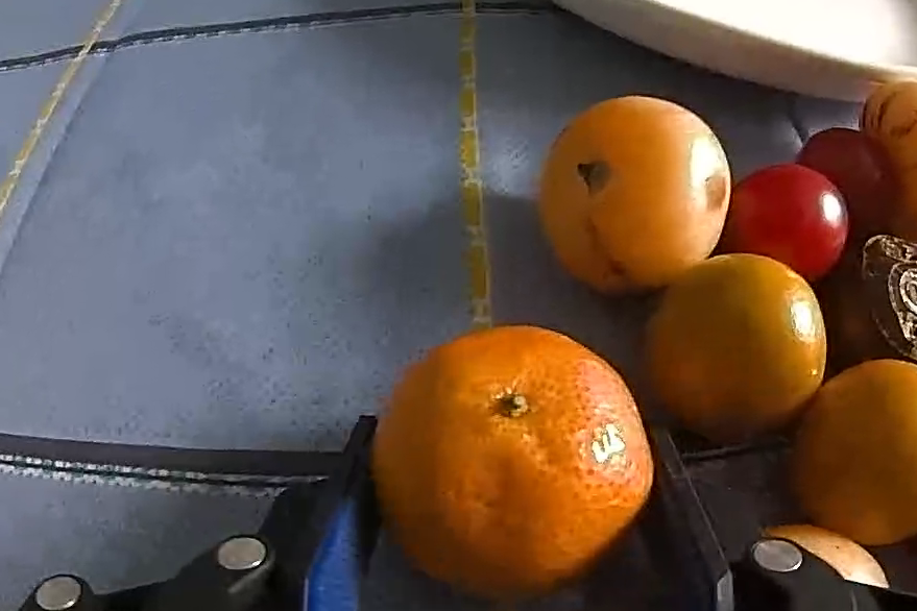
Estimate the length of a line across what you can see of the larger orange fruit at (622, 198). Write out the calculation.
Actual size ≈ 4.4 cm
Edges: (549, 247), (716, 137)
Apparent size = √((716 - 549)² + (247 - 137)²) = 200 px
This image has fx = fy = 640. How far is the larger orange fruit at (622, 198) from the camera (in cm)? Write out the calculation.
Depth = focal length · actual size / apparent size = 640 · 4.4 / 200 = 14.1 cm
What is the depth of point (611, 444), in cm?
9.6
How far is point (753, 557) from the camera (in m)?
0.08
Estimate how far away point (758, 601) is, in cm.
7.1
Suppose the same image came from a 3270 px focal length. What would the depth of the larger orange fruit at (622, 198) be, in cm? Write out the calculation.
Depth = focal length · actual size / apparent size = 3270 · 4.4 / 200 = 71.9 cm
